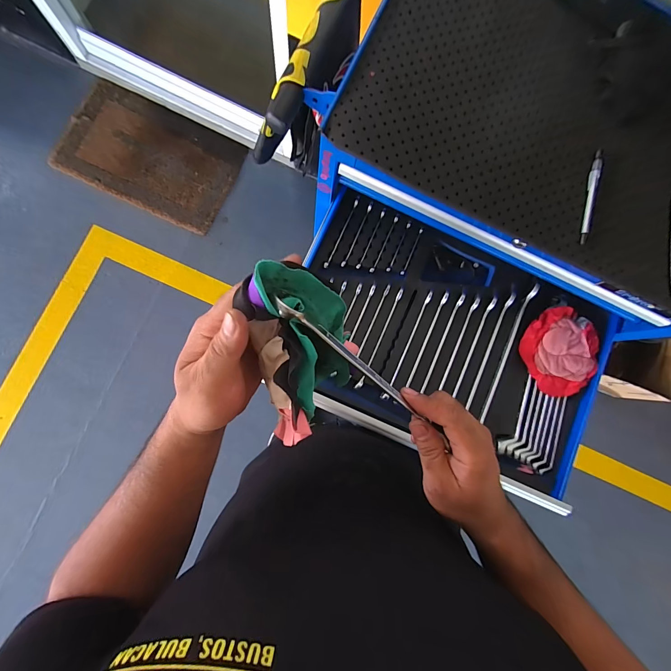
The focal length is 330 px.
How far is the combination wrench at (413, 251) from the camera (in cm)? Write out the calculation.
Opposite edges: (422, 228), (401, 275)
Real span across the view ≈ 9.6 cm
Span in the image = √((422 − 401)² + (275 − 228)²) = 51 px
Distance from the camera = focal length × real span / span in the image = 330 × 9.6 / 51 = 62.1 cm
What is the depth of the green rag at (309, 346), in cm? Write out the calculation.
Opposite edges: (276, 261), (310, 420)
Real span across the view ≈ 12.4 cm
Span in the image = √((310 − 276)² + (420 − 261)²) = 163 px
Distance from the camera = focal length × real span / span in the image = 330 × 12.4 / 163 = 25.1 cm
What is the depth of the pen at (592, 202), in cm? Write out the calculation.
Opposite edges: (599, 149), (580, 244)
Real span across the view ≈ 14.2 cm
Span in the image = √((599 − 580)² + (244 − 149)²) = 97 px
Distance from the camera = focal length × real span / span in the image = 330 × 14.2 / 97 = 48.3 cm
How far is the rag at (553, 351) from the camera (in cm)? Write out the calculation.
Opposite edges: (558, 305), (558, 397)
Real span across the view ≈ 17.3 cm
Span in the image = 397 − 305 = 92 px
Distance from the camera = focal length × real span / span in the image = 330 × 17.3 / 92 = 62.1 cm
